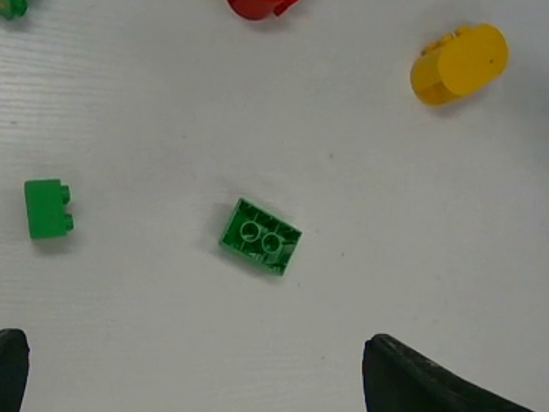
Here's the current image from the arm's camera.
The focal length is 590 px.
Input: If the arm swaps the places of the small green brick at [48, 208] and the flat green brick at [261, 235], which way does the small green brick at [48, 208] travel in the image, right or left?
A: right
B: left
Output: A: right
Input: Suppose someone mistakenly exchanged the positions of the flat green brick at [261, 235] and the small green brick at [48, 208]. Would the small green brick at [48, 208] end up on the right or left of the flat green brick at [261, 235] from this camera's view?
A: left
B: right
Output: B: right
